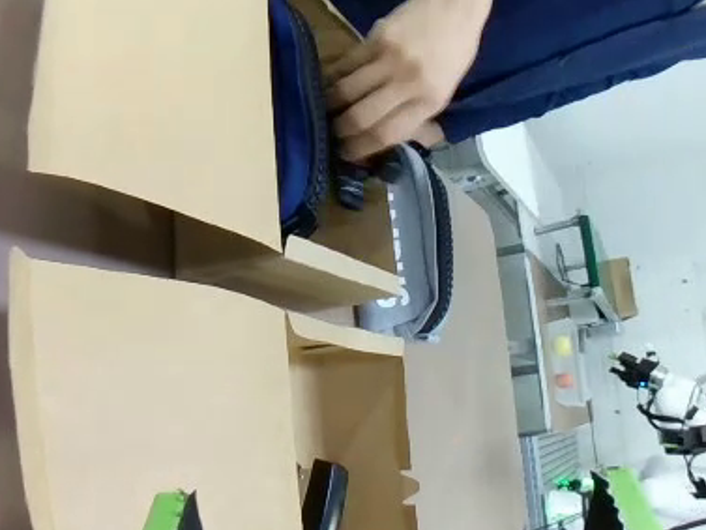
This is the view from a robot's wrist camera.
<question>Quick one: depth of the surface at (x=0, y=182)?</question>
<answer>31.9 centimeters.</answer>
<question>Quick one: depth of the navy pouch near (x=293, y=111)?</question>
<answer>49.8 centimeters.</answer>
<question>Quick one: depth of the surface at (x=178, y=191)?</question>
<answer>32.1 centimeters.</answer>
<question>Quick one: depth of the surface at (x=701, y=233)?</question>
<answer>331.6 centimeters.</answer>
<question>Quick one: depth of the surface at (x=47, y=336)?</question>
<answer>22.2 centimeters.</answer>
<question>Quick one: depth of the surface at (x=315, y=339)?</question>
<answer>42.6 centimeters.</answer>
